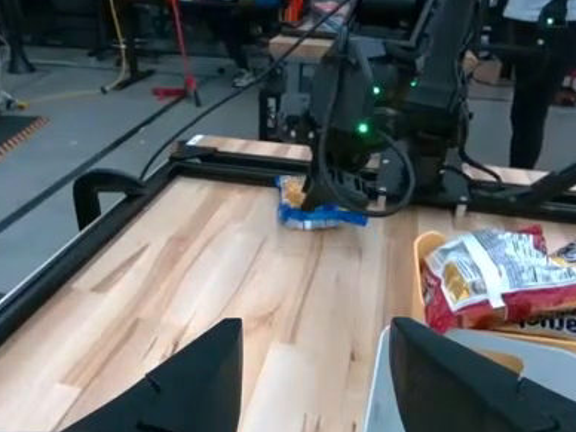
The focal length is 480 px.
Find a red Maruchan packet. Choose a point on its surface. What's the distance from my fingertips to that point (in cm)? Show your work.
Where the fingertips would meet: pixel (316, 340), depth ≈ 11.0 cm
Red Maruchan packet: pixel (496, 282), depth ≈ 33.4 cm
Forward = object depth - fingertip depth = 33.4 - 11.0 = 22.4 cm
Right of the fingertips ≈ 14.7 cm
Down from the fingertips ≈ -0.1 cm
Straight-line distance = sqrt(forward^2 + right^2 + down^2) = sqrt(22.4^2 + 14.7^2 + (-0.1)^2) = 26.8 cm
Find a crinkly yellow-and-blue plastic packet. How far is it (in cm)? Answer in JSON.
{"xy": [318, 220], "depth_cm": 61.6}
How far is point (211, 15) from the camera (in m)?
4.327
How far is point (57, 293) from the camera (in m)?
0.504
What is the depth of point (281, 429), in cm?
37.0
